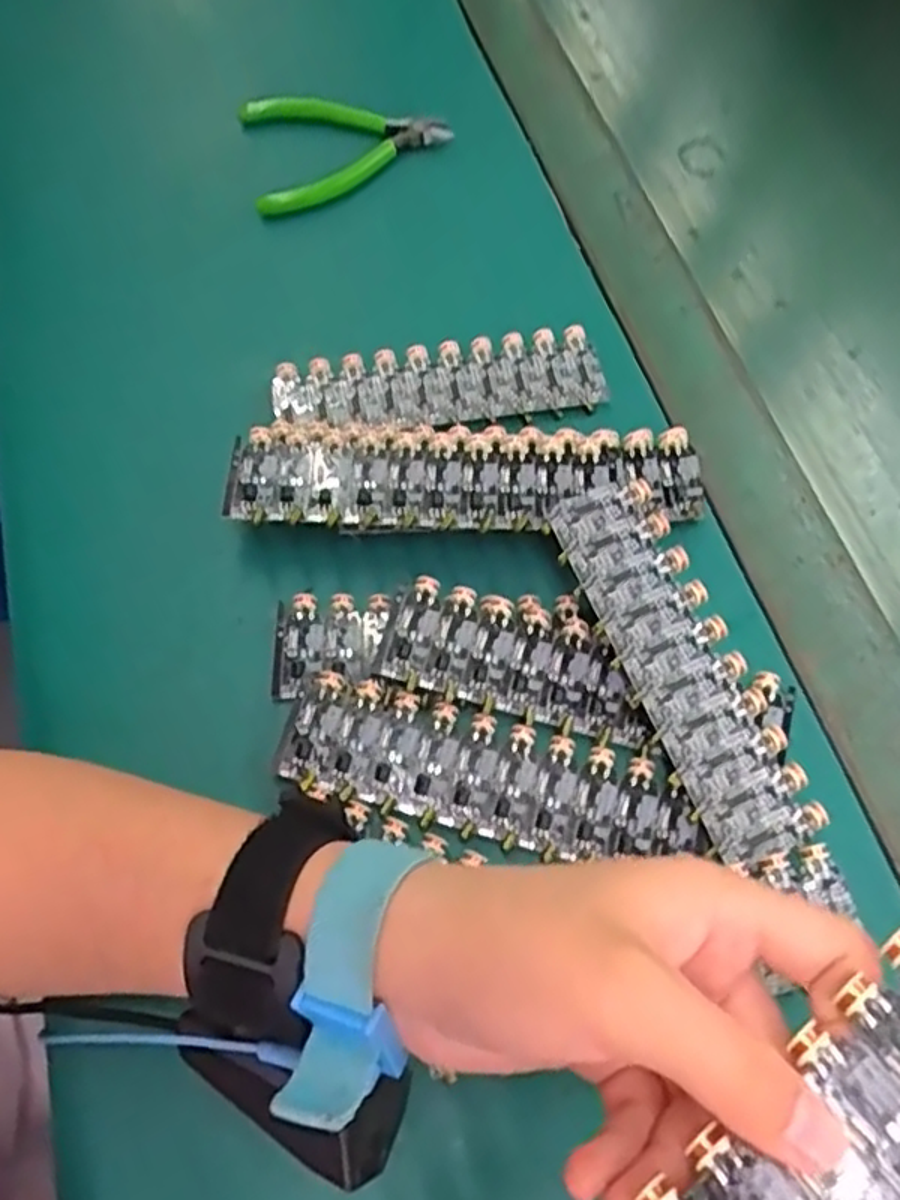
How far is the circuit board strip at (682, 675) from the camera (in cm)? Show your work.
Endpoints: (583, 494), (773, 856)
Real span ≈ 15.9 cm
Span in the image = √((773 - 583)² + (856 - 494)²) = 409 px
Focal length ≈ 850 px
Depth = focal length · real span / span in the image = 850 · 15.9 / 409 = 33.0 cm
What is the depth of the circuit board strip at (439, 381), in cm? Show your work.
Endpoints: (271, 406), (600, 366)
Real span ≈ 15.5 cm
Span in the image = √((600 - 271)² + (406 - 366)²) = 331 px
Depth = focal length · real span / span in the image = 850 · 15.5 / 331 = 39.8 cm
